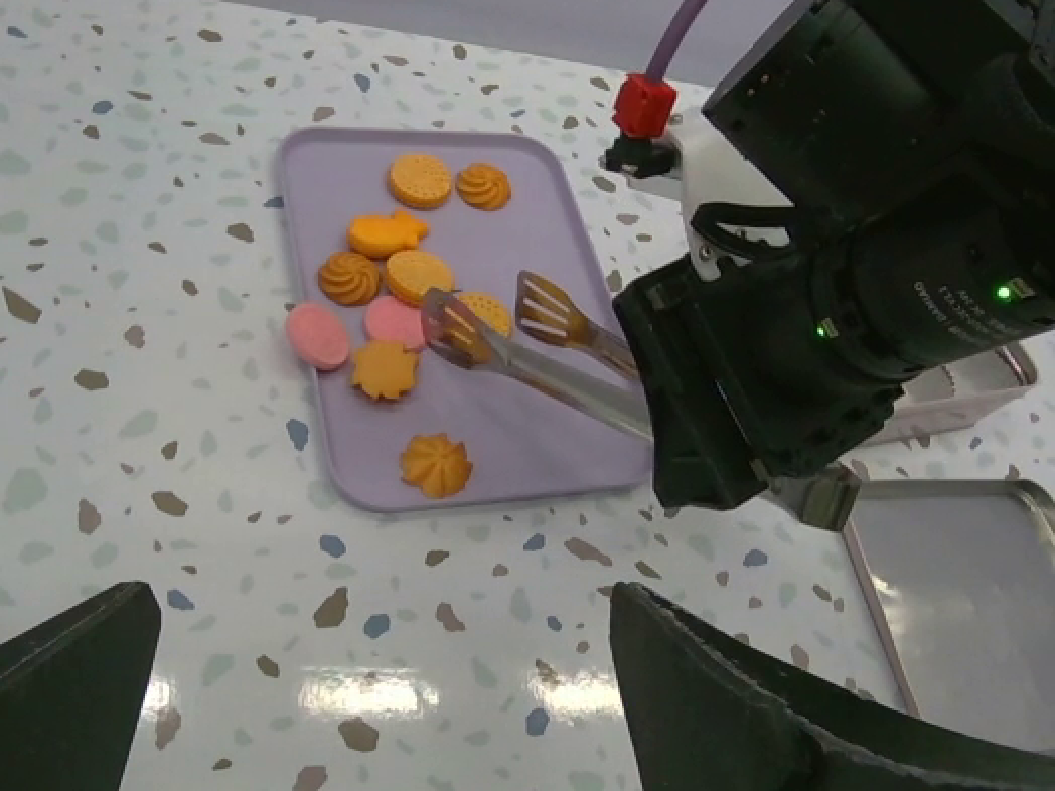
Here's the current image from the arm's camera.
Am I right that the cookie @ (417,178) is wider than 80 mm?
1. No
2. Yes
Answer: 1
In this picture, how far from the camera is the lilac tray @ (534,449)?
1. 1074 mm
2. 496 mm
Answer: 2
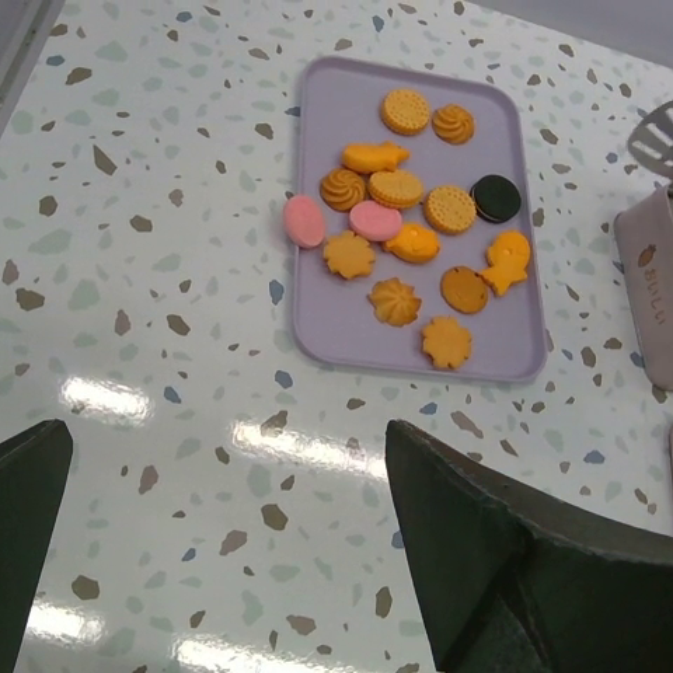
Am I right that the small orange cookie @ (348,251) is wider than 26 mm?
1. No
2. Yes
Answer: 2
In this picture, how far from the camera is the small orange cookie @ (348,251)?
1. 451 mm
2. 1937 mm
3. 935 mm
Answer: 1
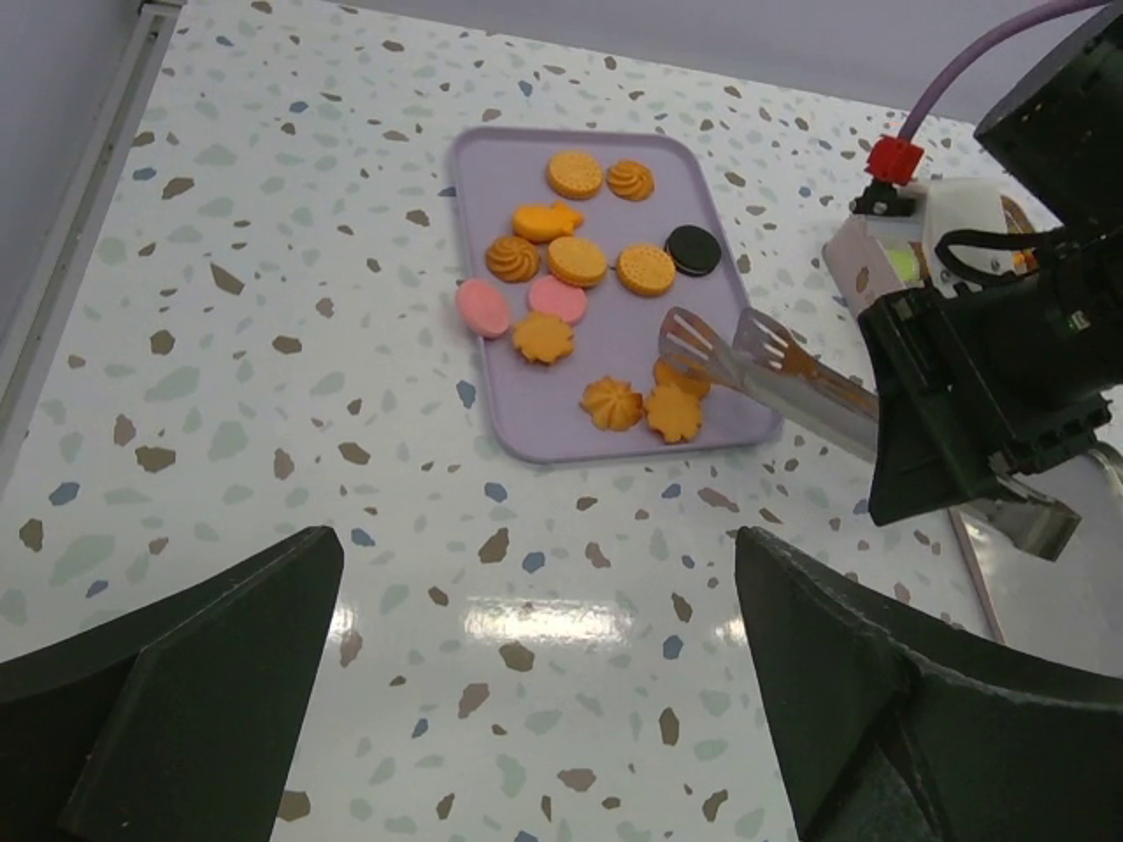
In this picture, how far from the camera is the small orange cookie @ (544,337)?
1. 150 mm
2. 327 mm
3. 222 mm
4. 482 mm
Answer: 4
